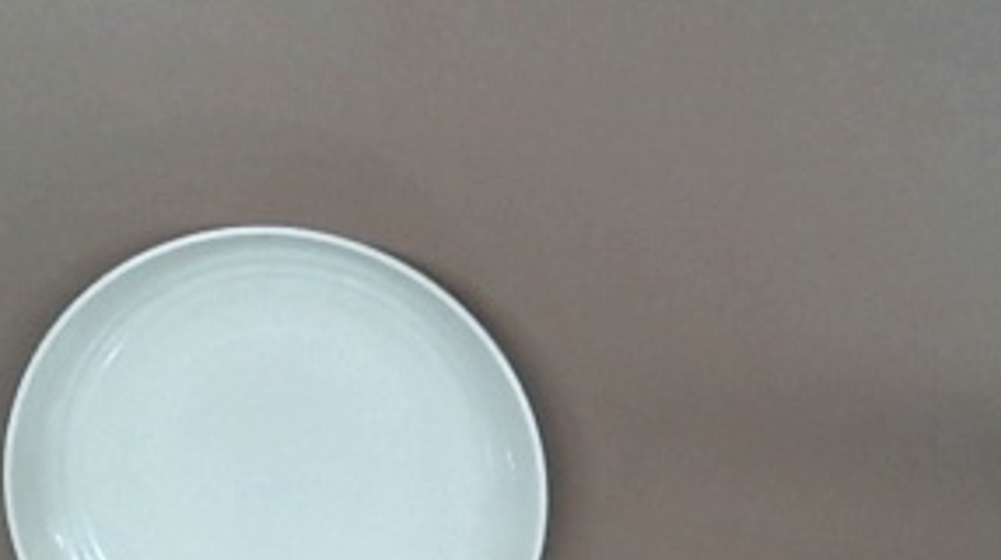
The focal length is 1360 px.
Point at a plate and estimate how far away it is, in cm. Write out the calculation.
Location: (274, 449)
Edge pixels: (5, 486), (544, 486)
Apparent size = 544 - 5 = 539 px
Physical size ~ 19.8 cm
Depth = focal length * physical size / apparent size = 1360 * 19.8 / 539 = 50.0 cm
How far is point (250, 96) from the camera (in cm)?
48.3
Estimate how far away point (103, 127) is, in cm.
48.7
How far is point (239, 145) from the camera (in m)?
0.487
